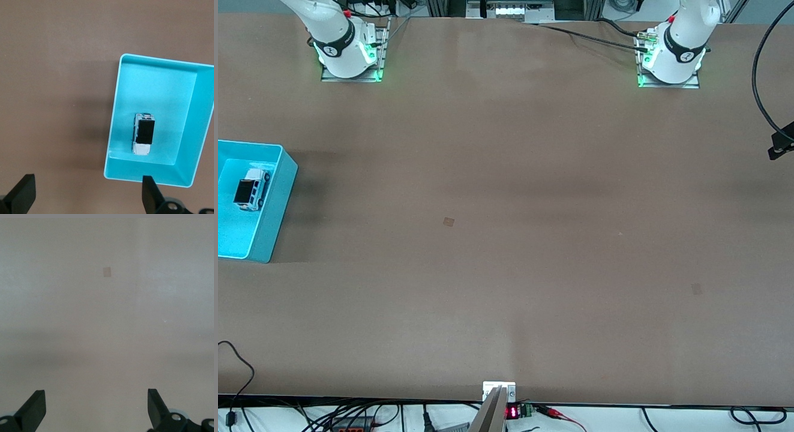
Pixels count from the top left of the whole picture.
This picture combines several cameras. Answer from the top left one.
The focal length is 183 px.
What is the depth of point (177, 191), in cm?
60.4
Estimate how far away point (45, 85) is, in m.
0.525
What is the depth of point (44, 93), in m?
0.531
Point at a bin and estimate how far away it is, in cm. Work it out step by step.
Pixel: (207, 118)
Opposite edges: (112, 115), (207, 128)
Apparent size = √((207 − 112)² + (128 − 115)²) = 96 px
Actual size ≈ 25.3 cm
Depth = focal length × actual size / apparent size = 183 × 25.3 / 96 = 48.2 cm
